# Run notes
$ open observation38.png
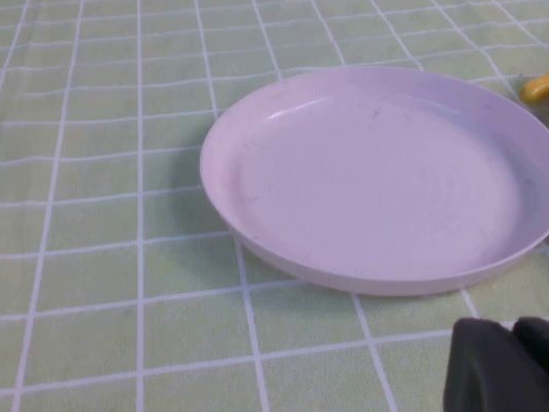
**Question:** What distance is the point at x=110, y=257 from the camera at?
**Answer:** 30.2 cm

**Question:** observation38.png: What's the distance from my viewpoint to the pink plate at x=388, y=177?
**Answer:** 33.8 cm

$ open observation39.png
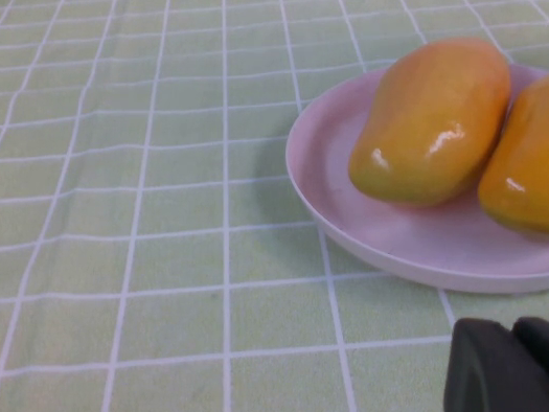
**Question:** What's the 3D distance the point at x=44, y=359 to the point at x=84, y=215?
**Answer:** 9.3 cm

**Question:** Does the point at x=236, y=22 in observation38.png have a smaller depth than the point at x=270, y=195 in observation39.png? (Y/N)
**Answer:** N

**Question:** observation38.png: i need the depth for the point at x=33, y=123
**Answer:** 39.9 cm

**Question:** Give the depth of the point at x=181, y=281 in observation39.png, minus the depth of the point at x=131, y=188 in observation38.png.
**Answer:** -5.2 cm

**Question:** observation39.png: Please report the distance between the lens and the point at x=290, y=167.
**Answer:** 31.9 cm

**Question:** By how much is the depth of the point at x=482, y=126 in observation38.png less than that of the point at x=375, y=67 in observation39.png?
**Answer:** 7.7 cm

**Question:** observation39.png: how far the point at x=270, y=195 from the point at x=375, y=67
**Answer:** 15.2 cm

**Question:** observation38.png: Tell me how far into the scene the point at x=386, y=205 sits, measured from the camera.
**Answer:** 32.1 cm

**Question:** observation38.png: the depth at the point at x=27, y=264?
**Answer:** 30.0 cm

